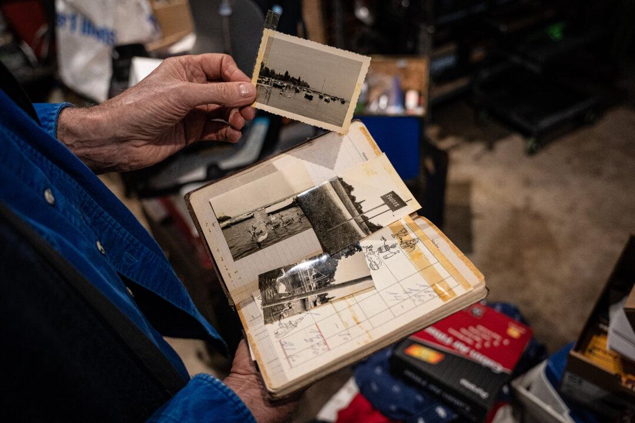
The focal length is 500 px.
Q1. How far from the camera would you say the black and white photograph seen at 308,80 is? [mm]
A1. I'd say 437 millimeters.

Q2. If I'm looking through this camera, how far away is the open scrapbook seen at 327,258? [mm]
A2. That's 414 millimeters.

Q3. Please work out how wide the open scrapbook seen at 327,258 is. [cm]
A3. It's about 22.8 centimeters across.

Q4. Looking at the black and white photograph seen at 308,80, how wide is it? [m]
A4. About 0.094 meters across.

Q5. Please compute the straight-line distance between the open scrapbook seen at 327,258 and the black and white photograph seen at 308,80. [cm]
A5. Close to 15.7 centimeters.

